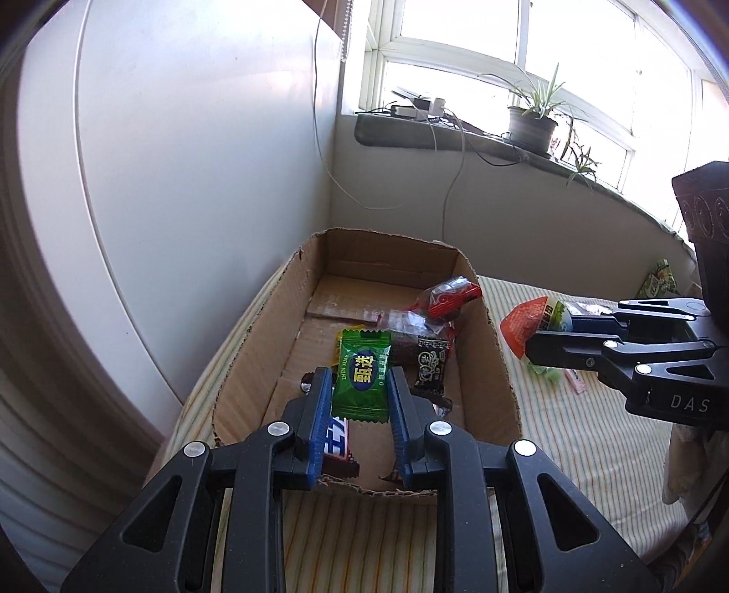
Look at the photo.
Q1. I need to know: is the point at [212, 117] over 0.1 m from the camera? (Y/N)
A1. Y

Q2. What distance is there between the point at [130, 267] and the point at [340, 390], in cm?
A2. Around 15.2 cm.

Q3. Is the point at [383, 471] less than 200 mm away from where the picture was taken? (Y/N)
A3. Y

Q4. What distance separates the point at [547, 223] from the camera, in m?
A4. Around 0.622 m.

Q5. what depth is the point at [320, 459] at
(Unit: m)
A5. Approximately 0.078 m.

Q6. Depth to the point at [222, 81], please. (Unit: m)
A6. The point at [222, 81] sits about 0.166 m away.

